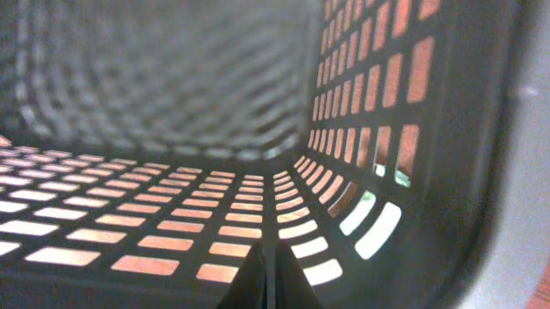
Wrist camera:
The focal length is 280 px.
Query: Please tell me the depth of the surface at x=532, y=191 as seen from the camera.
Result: 2.8 inches.
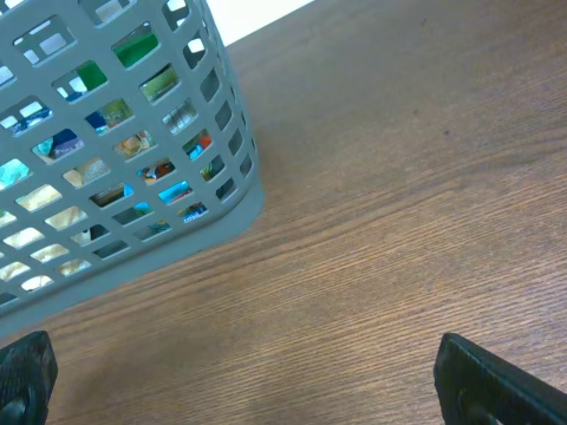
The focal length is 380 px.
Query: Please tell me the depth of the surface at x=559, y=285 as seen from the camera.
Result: 8.2 inches.
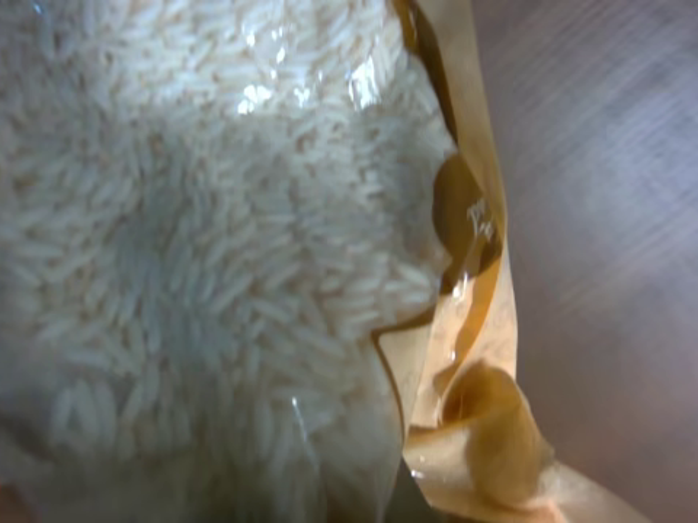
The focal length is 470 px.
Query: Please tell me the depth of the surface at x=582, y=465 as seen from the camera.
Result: 5.6 inches.
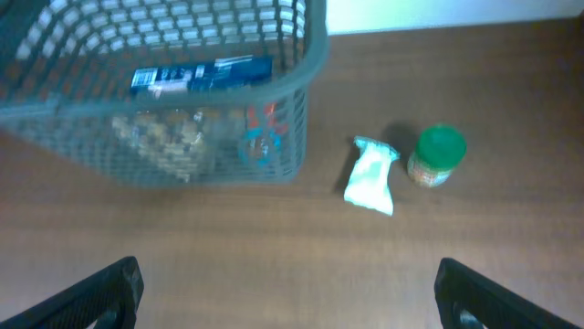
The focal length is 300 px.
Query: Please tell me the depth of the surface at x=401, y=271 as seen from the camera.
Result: 17.0 inches.
